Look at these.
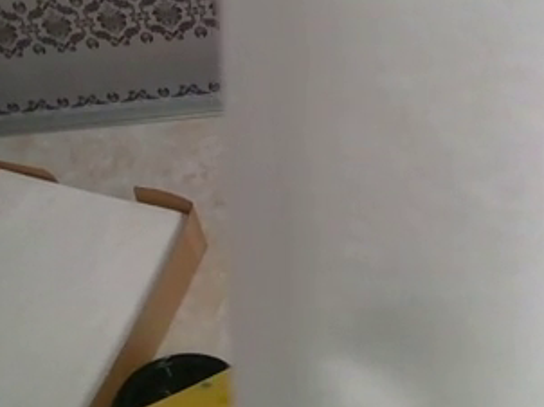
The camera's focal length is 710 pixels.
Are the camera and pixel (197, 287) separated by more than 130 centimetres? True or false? False.
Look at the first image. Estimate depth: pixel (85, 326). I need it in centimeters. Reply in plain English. Pixel (85, 326) has a depth from the camera of 54.6 centimetres.
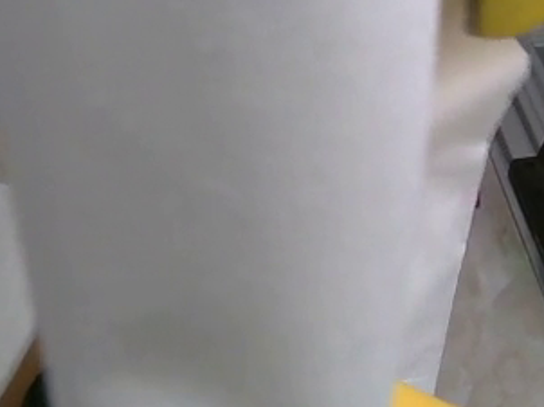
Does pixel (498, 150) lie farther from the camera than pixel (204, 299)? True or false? True.
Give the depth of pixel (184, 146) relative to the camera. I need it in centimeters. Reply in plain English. From the viewpoint of this photo, pixel (184, 146) is 4.9 centimetres away.
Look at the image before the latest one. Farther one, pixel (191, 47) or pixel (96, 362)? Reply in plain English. As for pixel (191, 47) and pixel (96, 362), the farther away is pixel (191, 47).
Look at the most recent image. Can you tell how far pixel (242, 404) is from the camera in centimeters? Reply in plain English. Pixel (242, 404) lies at roughly 5.7 centimetres from the camera.
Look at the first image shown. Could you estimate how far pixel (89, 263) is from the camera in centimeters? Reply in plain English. From the look of it, pixel (89, 263) is 58.2 centimetres from the camera.
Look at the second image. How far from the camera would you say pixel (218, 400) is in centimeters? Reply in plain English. Pixel (218, 400) has a depth from the camera of 5.7 centimetres.
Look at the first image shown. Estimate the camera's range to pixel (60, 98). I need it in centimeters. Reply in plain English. Seen from the camera, pixel (60, 98) lies at a depth of 82.2 centimetres.
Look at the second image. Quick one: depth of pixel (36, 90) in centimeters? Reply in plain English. From the look of it, pixel (36, 90) is 5.0 centimetres from the camera.
